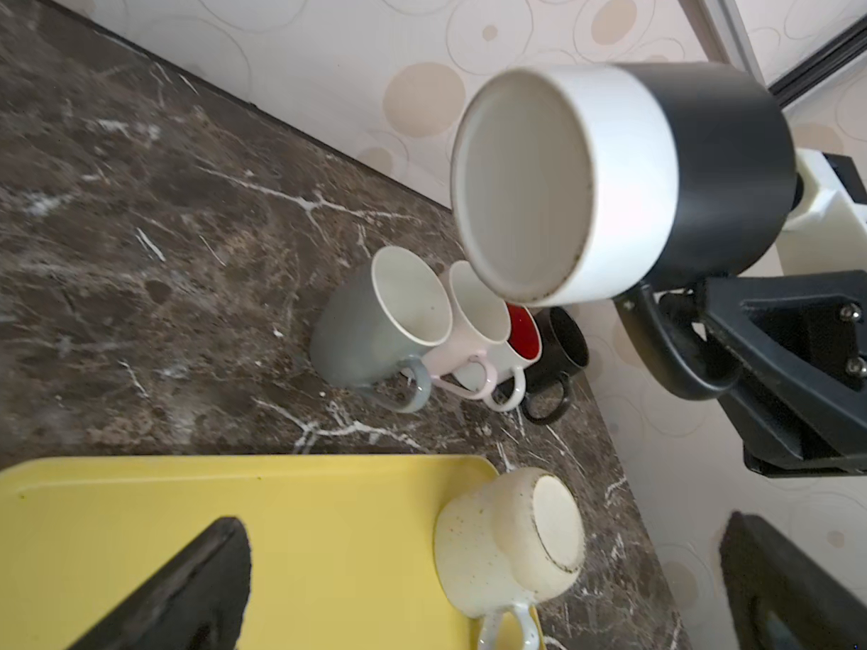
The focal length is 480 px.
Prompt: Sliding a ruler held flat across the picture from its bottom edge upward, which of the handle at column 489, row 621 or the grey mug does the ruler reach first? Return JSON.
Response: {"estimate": "the handle"}

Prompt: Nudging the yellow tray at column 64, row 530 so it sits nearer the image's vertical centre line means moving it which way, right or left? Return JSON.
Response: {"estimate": "right"}

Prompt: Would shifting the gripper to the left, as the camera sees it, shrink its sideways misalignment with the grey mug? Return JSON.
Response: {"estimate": "yes"}

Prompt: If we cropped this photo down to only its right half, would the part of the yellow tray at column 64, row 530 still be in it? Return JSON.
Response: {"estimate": "no"}

